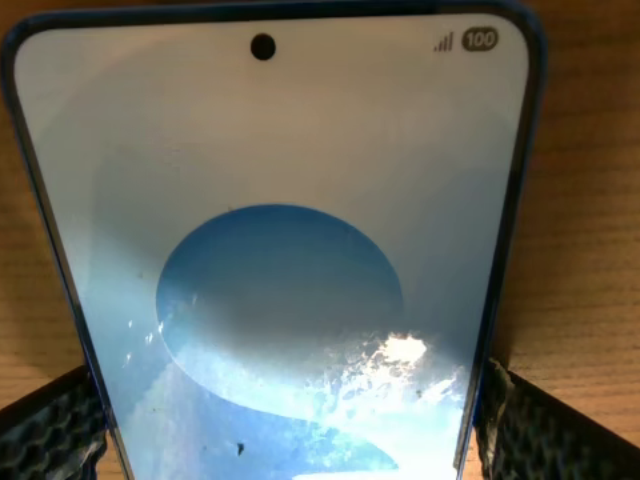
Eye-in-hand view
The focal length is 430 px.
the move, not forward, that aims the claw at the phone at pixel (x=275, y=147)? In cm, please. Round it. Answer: left 0 cm, then up 6 cm
